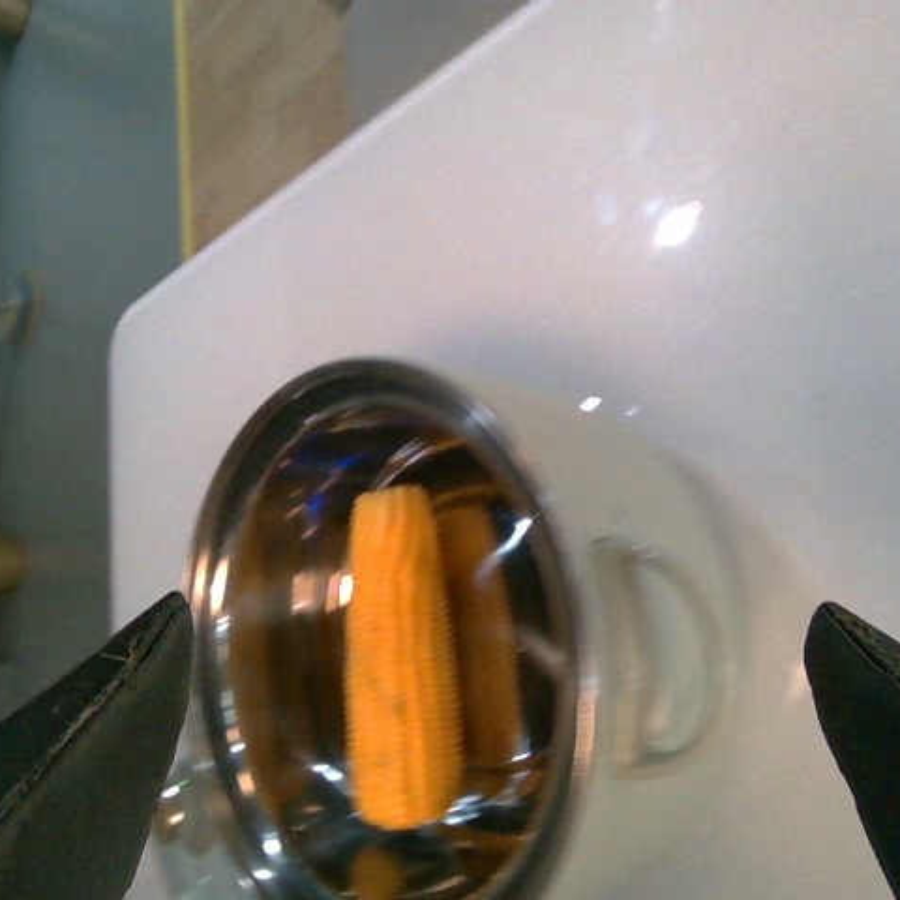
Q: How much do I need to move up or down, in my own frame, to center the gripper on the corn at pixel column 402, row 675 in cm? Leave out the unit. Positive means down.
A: +16.9
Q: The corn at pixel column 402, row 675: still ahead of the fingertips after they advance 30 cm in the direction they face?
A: no
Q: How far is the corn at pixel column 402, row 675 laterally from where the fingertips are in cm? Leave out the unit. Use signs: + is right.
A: -2.3
